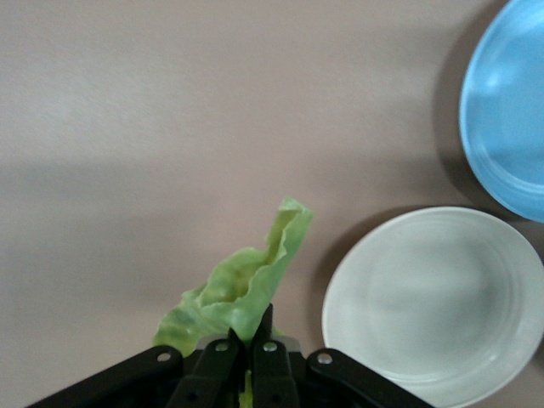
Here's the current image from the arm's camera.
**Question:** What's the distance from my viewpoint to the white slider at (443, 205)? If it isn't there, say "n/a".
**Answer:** n/a

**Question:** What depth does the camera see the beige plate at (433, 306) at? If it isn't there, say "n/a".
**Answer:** I'd say 30.3 cm.

